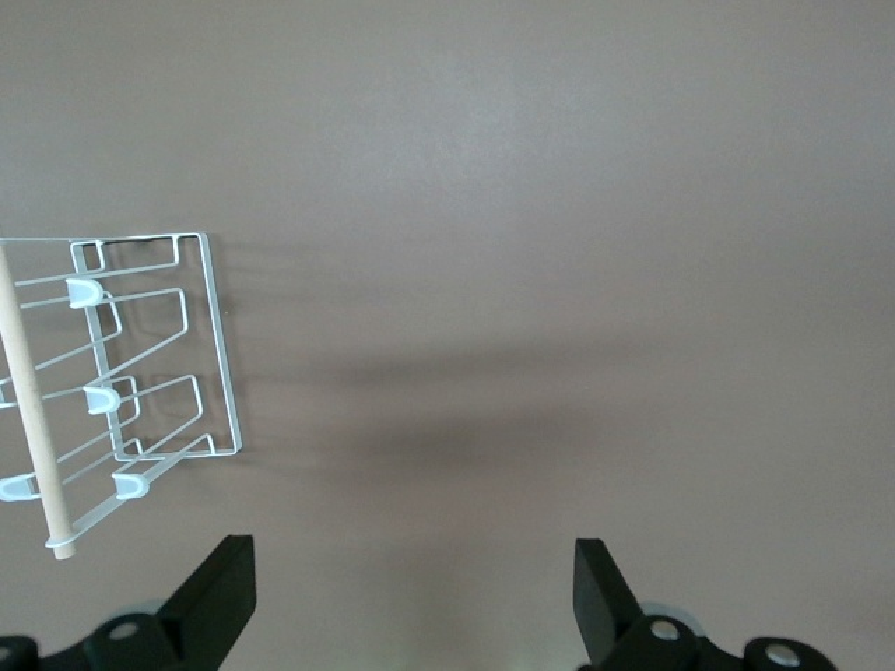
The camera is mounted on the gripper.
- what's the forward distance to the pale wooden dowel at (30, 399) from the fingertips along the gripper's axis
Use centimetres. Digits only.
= 22.1
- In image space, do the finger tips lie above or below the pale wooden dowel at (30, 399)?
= Below
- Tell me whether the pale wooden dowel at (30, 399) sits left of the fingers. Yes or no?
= Yes
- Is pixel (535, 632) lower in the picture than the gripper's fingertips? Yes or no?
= Yes
